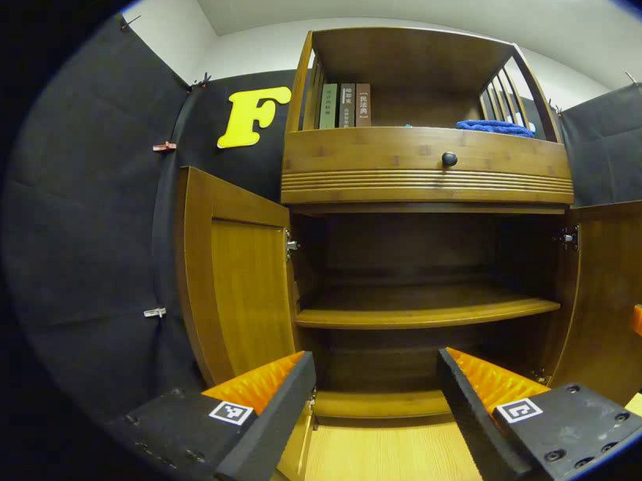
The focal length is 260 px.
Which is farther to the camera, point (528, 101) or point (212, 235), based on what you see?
point (528, 101)

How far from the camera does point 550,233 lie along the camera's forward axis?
38.8cm

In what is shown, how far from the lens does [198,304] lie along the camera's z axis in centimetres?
16.0

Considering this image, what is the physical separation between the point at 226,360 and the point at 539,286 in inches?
25.52

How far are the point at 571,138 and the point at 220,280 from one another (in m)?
1.702

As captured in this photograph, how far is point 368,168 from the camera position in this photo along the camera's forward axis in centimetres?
40.4

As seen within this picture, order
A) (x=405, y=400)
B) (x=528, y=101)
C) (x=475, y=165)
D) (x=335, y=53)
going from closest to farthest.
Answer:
(x=475, y=165) < (x=405, y=400) < (x=335, y=53) < (x=528, y=101)

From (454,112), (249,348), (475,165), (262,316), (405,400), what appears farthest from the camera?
(454,112)

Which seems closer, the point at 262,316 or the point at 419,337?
the point at 262,316

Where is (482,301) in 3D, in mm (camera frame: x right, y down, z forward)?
(360, 164, 474)

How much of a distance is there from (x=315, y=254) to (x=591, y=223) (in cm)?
65.8

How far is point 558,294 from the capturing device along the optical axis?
13.59 inches

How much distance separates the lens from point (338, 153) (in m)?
0.416

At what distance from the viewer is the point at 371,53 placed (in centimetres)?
55.4

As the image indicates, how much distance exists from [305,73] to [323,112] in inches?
6.86

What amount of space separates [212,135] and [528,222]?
1204 millimetres

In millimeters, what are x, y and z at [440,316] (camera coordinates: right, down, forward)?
(218, 167, 415)

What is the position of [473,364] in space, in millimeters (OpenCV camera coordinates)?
(75, 76, 99)

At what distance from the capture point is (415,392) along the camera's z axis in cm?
51.9

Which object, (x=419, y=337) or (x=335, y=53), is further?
(x=419, y=337)

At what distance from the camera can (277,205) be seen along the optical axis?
0.382m

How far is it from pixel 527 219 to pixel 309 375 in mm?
670

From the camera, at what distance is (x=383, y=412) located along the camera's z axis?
45.4 centimetres
